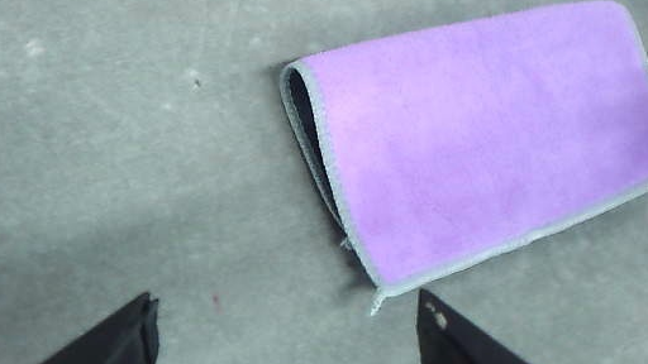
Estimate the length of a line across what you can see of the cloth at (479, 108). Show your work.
True span ~ 13.0 cm
Edge pixels: (446, 26), (532, 240)
Span in pixels = sqrt((532 - 446)**2 + (240 - 26)**2) = 231 px
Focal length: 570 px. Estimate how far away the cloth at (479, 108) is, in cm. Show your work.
Depth = focal length * true span / span in pixels = 570 * 13.0 / 231 = 32.1 cm
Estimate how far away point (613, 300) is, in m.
0.33
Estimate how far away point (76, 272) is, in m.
0.26
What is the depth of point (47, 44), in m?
0.29
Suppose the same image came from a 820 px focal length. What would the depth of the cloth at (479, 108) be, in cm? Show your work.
Depth = focal length * true span / span in pixels = 820 * 13.0 / 231 = 46.1 cm
